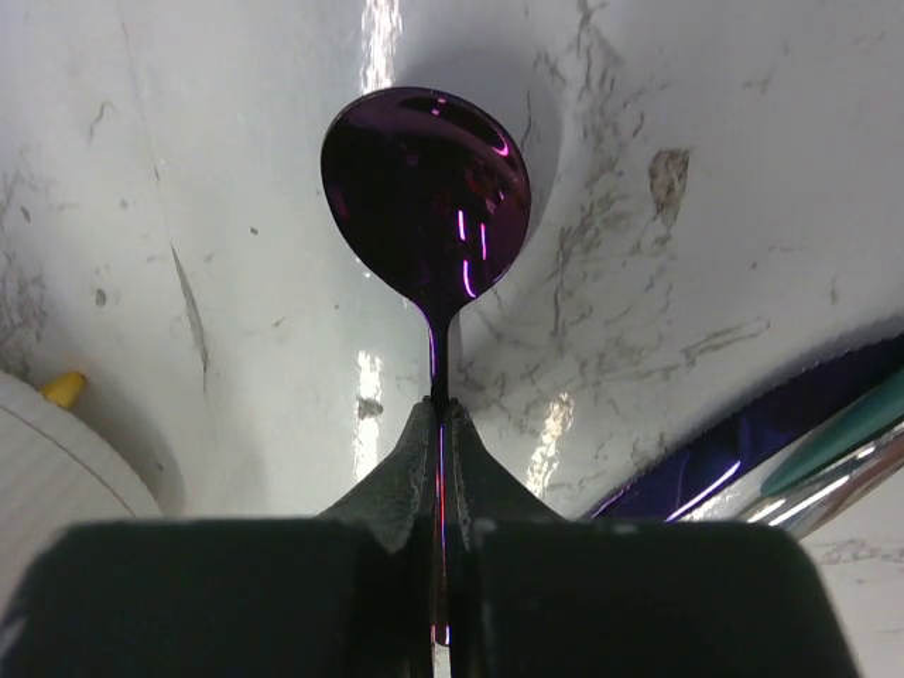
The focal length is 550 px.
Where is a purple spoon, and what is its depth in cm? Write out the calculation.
Position in the image: (425, 177)
Edge pixels: (374, 273), (529, 193)
Span in the image = √((529 - 374)² + (273 - 193)²) = 174 px
Real span ≈ 3.7 cm
Distance from the camera = focal length × real span / span in the image = 550 × 3.7 / 174 = 11.7 cm
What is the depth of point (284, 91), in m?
0.111
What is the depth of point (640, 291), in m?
0.120
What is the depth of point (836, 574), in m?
0.159
